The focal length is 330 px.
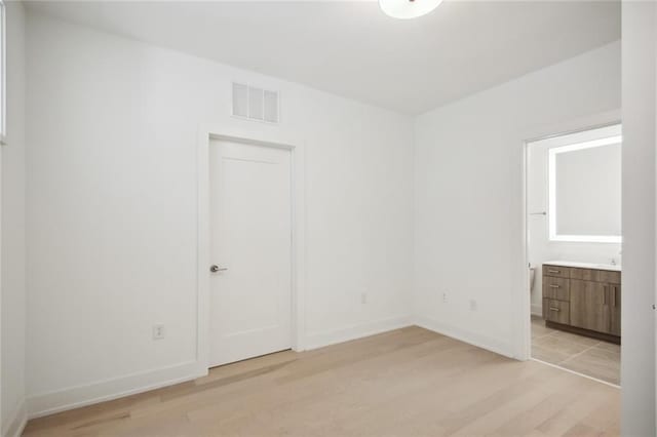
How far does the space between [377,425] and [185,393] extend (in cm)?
144

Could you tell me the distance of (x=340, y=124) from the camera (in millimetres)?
3643

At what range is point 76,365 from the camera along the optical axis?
229cm

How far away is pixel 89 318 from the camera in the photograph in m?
2.34

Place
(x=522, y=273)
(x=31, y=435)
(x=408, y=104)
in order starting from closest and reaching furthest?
(x=31, y=435) < (x=522, y=273) < (x=408, y=104)

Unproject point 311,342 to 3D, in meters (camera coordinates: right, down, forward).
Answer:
(-0.17, 1.27, 3.37)

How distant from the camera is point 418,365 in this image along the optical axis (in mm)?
2967

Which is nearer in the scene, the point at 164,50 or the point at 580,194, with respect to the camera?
the point at 164,50

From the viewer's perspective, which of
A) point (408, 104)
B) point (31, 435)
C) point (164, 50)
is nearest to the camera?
point (31, 435)

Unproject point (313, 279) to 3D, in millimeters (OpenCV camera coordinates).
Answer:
(-155, 636, 3422)

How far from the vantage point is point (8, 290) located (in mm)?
1902

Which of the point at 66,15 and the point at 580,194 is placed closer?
the point at 66,15

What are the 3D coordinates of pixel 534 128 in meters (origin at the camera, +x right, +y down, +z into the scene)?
(1.91, -0.83, 3.04)

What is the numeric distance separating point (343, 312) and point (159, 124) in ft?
8.34

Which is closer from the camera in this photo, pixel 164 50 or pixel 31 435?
pixel 31 435

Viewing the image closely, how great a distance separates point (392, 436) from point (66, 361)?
2235mm

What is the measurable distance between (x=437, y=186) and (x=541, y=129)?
1.24 meters

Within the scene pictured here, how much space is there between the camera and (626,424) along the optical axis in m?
1.61

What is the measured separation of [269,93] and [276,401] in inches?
104

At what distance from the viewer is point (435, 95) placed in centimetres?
361

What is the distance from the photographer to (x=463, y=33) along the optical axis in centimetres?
244

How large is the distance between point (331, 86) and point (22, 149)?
2537mm

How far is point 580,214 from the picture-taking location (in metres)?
4.25
